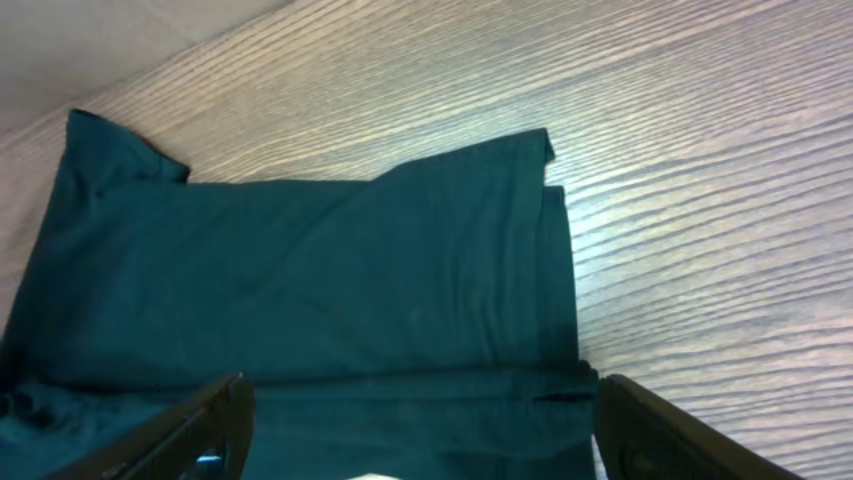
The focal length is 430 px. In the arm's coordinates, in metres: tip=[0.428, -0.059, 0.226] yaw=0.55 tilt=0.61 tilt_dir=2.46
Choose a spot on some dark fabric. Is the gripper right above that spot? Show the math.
Dark fabric: at (375, 292)
Spot straight below the gripper: (494, 329)
Gap right in the picture ~ -0.094 m
Gap up in the picture ~ 0.027 m
Picture right, in the arm's axes = (cos(yaw), sin(yaw)) = (cos(0.55), sin(0.55)) = (0.853, 0.523)
Picture up, in the arm's axes = (-sin(yaw), cos(yaw)) = (-0.523, 0.853)
Move = gap right * picture right + gap up * picture up = -0.094 * (0.853, 0.523) + 0.027 * (-0.523, 0.853) = (-0.094, -0.026) m
Goal = tip + move = (0.428, -0.059) + (-0.094, -0.026) = (0.334, -0.085) m
Length of the move = sqrt((-0.094)**2 + (-0.026)**2) = 0.098 m
Lined up (within 0.02 m)? 0.098 >= 0.02, so no
